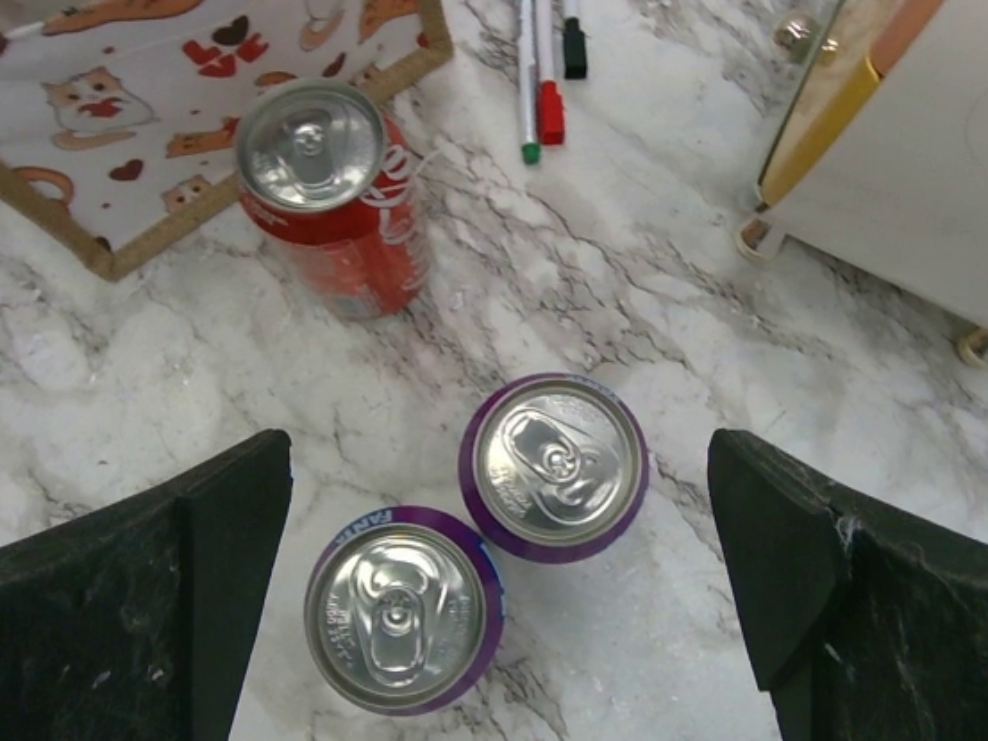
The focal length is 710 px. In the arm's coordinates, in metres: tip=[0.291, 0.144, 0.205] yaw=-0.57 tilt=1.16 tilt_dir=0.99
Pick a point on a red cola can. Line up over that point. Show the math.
Red cola can: at (327, 166)
Spot straight below the gripper: (498, 482)
Gap right in the image: about -0.060 m
Gap up in the image: about 0.110 m
Image right, in the arm's axes = (cos(yaw), sin(yaw)) = (cos(-0.57), sin(-0.57)) = (0.842, -0.540)
Image up, in the arm's axes = (-sin(yaw), cos(yaw)) = (0.540, 0.842)
Move = gap right * image right + gap up * image up = -0.060 * (0.842, -0.540) + 0.110 * (0.540, 0.842) = (0.009, 0.125) m
Target = tip + move = (0.291, 0.144) + (0.009, 0.125) = (0.300, 0.269) m
Length of the move = sqrt(0.009^2 + 0.125^2) = 0.125 m
Already lined up (within 0.02 m)? 0.125 >= 0.02, so no
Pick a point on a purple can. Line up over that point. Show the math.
Purple can: at (554, 452)
Spot straight below the gripper: (498, 482)
Gap right in the image: about 0.019 m
Gap up in the image: about 0.010 m
Image right, in the arm's axes = (cos(yaw), sin(yaw)) = (cos(-0.57), sin(-0.57)) = (0.842, -0.540)
Image up, in the arm's axes = (-sin(yaw), cos(yaw)) = (0.540, 0.842)
Move = gap right * image right + gap up * image up = 0.019 * (0.842, -0.540) + 0.010 * (0.540, 0.842) = (0.021, -0.002) m
Target = tip + move = (0.291, 0.144) + (0.021, -0.002) = (0.312, 0.142) m
Length of the move = sqrt(0.021^2 + (-0.002)^2) = 0.021 m
Already lined up (within 0.02 m)? 0.021 >= 0.02, so no
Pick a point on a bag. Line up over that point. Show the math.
Bag: at (102, 108)
Spot straight below the gripper: (498, 482)
Gap right in the image: about -0.151 m
Gap up in the image: about 0.142 m
Image right, in the arm's axes = (cos(yaw), sin(yaw)) = (cos(-0.57), sin(-0.57)) = (0.842, -0.540)
Image up, in the arm's axes = (-sin(yaw), cos(yaw)) = (0.540, 0.842)
Move = gap right * image right + gap up * image up = -0.151 * (0.842, -0.540) + 0.142 * (0.540, 0.842) = (-0.050, 0.201) m
Target = tip + move = (0.291, 0.144) + (-0.050, 0.201) = (0.241, 0.345) m
Length of the move = sqrt((-0.050)^2 + 0.201^2) = 0.207 m
Already lined up (within 0.02 m)? 0.207 >= 0.02, so no
